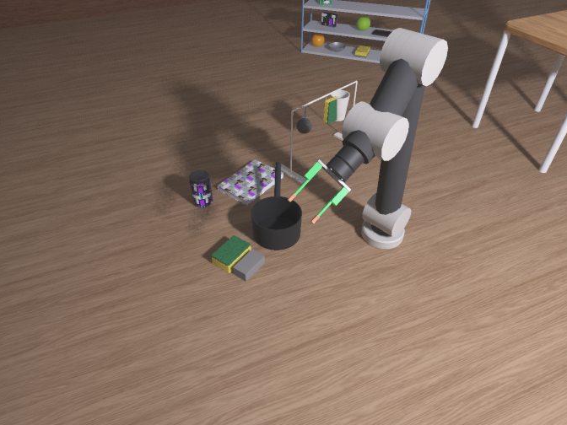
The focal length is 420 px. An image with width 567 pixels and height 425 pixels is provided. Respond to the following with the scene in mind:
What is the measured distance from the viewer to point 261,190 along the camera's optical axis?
5.295 feet

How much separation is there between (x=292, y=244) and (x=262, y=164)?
1.483 feet

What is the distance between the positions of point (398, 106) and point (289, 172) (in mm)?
769

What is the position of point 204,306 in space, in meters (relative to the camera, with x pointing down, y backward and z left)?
(0.276, -1.231, 0.232)

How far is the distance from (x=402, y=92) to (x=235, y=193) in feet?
2.580

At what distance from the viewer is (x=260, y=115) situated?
207.4 centimetres

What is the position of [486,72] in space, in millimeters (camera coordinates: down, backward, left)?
(-798, -2444, -1151)

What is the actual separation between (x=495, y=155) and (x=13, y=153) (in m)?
2.089

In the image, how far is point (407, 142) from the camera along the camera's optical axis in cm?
114.9

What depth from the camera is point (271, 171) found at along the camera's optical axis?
5.549ft

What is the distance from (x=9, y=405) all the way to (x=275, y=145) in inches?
51.97

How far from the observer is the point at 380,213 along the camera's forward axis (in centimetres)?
135.2

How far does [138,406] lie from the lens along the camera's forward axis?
101.1 centimetres

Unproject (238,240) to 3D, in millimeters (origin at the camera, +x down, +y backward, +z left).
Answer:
(93, -1378, 148)

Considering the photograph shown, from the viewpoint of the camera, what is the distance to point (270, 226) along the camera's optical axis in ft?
4.859

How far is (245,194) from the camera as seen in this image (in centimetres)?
158.4

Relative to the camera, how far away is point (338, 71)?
246.4 centimetres

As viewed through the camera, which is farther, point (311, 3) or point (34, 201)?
point (311, 3)

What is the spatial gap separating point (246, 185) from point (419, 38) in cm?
84.4
